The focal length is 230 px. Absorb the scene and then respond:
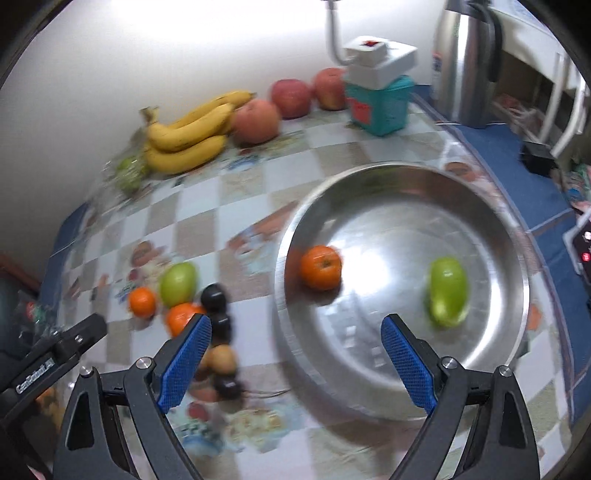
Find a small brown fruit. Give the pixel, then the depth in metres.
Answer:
(224, 358), 0.166 metres

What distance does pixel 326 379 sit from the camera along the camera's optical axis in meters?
0.139

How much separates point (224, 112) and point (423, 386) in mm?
385

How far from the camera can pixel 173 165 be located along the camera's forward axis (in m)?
0.316

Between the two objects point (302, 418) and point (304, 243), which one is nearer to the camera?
point (302, 418)

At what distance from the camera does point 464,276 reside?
0.458ft

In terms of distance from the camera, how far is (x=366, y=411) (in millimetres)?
116

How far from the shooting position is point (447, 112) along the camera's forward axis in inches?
10.73

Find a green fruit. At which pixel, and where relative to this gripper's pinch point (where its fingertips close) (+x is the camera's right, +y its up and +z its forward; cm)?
[447, 291], offset (11.3, 0.8, 1.0)

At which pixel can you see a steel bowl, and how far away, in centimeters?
(398,177), 20.6 centimeters

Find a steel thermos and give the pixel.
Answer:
(465, 62)

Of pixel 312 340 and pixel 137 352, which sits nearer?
pixel 312 340

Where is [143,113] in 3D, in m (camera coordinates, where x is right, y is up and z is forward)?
(-0.274, 0.255, 0.286)

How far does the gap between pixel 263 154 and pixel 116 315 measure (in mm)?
311

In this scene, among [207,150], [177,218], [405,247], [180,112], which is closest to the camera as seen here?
[405,247]

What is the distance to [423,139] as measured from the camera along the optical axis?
0.258m

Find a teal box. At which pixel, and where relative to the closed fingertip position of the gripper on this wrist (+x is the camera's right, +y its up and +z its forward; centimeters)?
(381,107), offset (11.0, 22.4, 10.1)

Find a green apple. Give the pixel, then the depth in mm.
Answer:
(177, 280), 197 mm

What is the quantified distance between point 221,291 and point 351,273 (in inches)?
4.68

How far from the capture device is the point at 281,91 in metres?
0.300

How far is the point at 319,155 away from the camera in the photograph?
0.276m

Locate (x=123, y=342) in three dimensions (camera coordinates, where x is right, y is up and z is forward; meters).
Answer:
(-0.220, -0.113, 0.214)

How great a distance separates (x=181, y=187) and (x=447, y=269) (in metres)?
0.356
